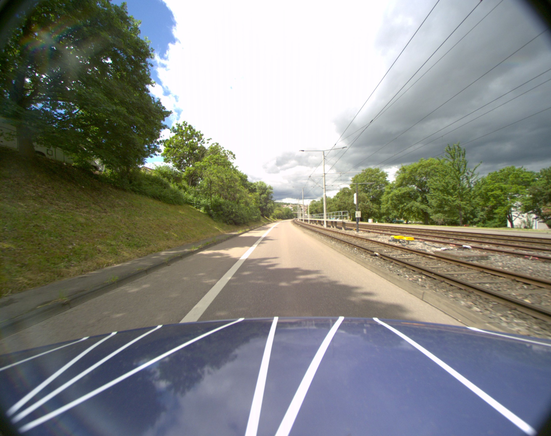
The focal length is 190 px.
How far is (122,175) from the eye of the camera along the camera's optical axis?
15.7 meters

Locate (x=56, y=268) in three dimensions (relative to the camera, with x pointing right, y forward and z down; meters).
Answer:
(-5.81, 5.10, 1.27)

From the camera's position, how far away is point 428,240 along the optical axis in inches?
461

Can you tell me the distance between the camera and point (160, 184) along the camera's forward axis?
808 inches

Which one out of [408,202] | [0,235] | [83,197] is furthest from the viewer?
[408,202]

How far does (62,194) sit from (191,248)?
6.51 metres

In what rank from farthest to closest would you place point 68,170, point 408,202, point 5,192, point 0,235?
1. point 408,202
2. point 68,170
3. point 5,192
4. point 0,235

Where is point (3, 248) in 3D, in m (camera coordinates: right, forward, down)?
(-6.89, 4.87, 0.71)

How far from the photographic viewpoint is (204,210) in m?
23.1

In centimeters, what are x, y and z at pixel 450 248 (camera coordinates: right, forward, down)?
(778, 867, 127)

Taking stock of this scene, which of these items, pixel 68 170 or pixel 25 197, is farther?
pixel 68 170

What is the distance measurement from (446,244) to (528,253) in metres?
2.91

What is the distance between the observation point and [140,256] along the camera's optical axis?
300 inches

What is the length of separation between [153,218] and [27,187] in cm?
517

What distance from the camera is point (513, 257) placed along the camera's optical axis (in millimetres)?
6235

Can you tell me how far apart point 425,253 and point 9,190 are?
16.7 meters

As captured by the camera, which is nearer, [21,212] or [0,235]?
[0,235]

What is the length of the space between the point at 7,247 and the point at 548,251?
17.6 m

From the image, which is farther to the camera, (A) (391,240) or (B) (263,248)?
(A) (391,240)

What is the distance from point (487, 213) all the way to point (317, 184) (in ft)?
200

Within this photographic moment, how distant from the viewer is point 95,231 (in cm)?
772

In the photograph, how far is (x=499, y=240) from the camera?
9412 millimetres

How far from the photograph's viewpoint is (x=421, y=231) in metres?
16.8
